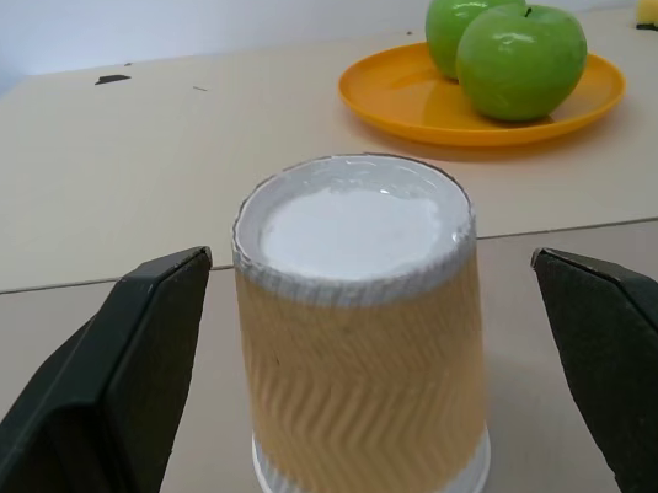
Is it the case that the spot at pixel (119, 237) is closer to the camera than the spot at pixel (363, 309)? (yes/no) -> no
How much distance separates the camera from the spot at pixel (169, 301), in centimeters? Roughly is fine. -> 8cm
the depth at the spot at pixel (545, 82), in centimeters? Roughly is fine. -> 28cm
Is the spot at pixel (129, 260) more in the foreground than the spot at pixel (595, 303)? (yes/no) -> no
What's the z-distance of the spot at pixel (540, 38) from the camera, in centimeters? Roughly is fine. -> 27cm
If you measured straight from the spot at pixel (545, 82) to the spot at pixel (119, 237) with a ruler, what would you get, in centimeters? Roughly is fine. -> 26cm
